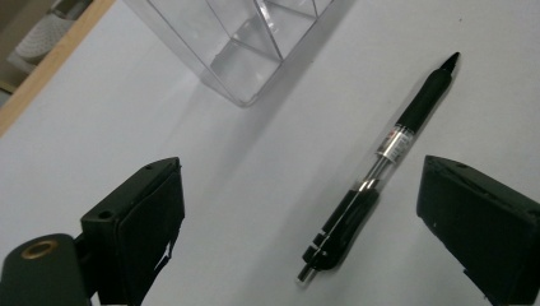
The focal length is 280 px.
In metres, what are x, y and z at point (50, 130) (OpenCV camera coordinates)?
(-0.214, -0.022, 0.266)

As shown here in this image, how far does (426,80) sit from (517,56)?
48 millimetres

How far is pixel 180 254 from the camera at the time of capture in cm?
17.2

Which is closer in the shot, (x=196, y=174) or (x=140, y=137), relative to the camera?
(x=196, y=174)

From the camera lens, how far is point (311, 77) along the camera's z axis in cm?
18.6

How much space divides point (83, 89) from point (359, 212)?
281 millimetres

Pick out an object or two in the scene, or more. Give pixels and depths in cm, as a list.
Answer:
- pen [382,158]: 14.3 cm

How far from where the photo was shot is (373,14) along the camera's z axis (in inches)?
7.39

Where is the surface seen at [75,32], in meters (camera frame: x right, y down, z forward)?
(-0.256, -0.159, 0.361)

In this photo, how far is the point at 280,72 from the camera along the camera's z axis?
0.197m

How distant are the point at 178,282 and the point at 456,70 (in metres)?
0.203

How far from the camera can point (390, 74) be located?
0.550 feet

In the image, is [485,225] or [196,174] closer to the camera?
[485,225]

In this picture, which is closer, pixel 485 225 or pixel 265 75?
pixel 485 225

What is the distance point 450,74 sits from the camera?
0.146 m

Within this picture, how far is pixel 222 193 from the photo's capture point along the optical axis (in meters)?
0.178

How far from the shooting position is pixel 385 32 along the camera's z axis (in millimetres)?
180

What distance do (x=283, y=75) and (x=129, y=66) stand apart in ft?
0.520
